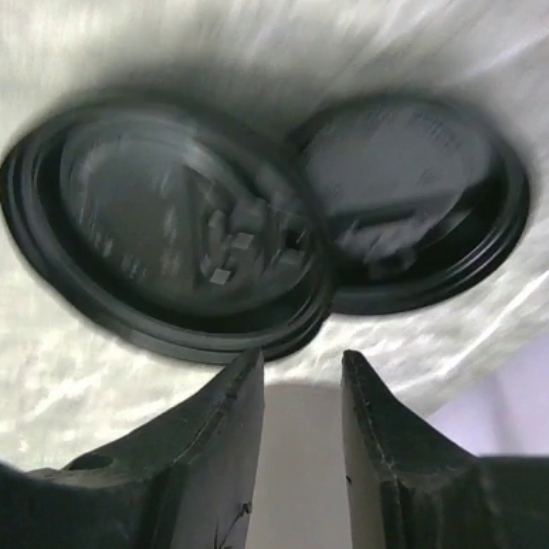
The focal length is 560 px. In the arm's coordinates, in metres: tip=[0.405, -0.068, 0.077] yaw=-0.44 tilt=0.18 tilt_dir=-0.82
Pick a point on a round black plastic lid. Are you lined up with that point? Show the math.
Round black plastic lid: pixel (422, 190)
Going straight down, the gripper lands at: (287, 271)
Gap right in the image: about 0.048 m
Gap up in the image: about 0.004 m
Image right, in the arm's axes = (cos(yaw), sin(yaw)) = (cos(-0.44), sin(-0.44)) = (0.905, -0.426)
Image up, in the arm's axes = (-sin(yaw), cos(yaw)) = (0.426, 0.905)
Move = gap right * image right + gap up * image up = 0.048 * (0.905, -0.426) + 0.004 * (0.426, 0.905) = (0.045, -0.017) m
Target = tip + move = (0.405, -0.068) + (0.045, -0.017) = (0.450, -0.085) m
Distance to move = sqrt(0.045^2 + (-0.017)^2) = 0.048 m
Lined up (within 0.02 m)? 0.048 >= 0.02, so no
